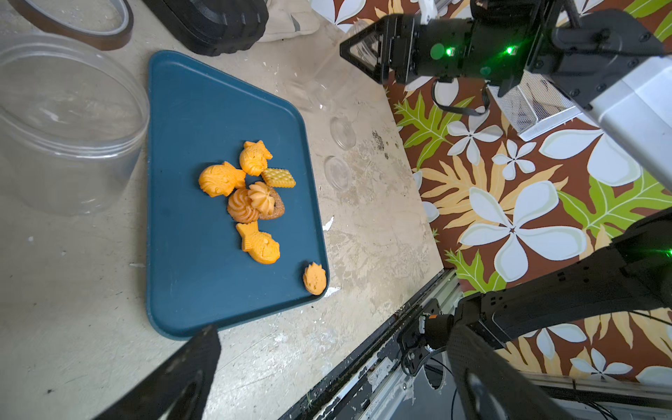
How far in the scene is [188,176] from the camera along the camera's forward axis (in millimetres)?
265

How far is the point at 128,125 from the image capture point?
0.140 meters

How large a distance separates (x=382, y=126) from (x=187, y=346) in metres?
0.687

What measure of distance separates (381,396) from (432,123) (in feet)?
2.330

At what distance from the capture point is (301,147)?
40.9 cm

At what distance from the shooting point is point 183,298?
22.8cm

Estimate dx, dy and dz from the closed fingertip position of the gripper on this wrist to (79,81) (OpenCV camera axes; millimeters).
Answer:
(-143, -117, 36)

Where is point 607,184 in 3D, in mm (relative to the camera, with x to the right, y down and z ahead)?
(608, -47, 521)

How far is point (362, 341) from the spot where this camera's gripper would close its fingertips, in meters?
0.333

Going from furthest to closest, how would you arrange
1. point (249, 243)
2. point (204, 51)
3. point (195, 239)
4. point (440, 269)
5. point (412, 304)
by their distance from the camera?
point (440, 269)
point (412, 304)
point (204, 51)
point (249, 243)
point (195, 239)

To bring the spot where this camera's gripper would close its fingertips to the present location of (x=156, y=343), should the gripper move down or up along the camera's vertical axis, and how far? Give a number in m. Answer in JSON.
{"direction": "down", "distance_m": 0.063}

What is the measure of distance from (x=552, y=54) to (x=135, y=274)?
1.393 ft

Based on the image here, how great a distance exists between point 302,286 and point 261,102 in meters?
0.274

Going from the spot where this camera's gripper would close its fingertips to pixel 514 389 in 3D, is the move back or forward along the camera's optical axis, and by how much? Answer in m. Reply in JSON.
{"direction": "back", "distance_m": 0.032}

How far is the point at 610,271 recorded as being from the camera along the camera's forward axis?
29.0 cm

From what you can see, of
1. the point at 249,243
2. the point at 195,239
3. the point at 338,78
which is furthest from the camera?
the point at 338,78

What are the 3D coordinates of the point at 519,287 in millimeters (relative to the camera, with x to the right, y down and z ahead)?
(296, 121, 377)

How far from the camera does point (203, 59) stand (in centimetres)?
32.4

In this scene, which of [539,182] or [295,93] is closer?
[295,93]

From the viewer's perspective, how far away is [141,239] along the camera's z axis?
8.69 inches

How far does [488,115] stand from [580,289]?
0.506 m

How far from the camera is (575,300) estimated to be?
313 millimetres

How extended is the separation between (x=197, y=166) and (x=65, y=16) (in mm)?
173

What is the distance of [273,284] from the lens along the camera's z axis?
0.982ft

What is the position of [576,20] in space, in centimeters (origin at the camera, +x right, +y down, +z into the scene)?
(21.2, -15.4, 20.6)

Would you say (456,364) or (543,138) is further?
(543,138)

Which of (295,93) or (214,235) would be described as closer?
(214,235)
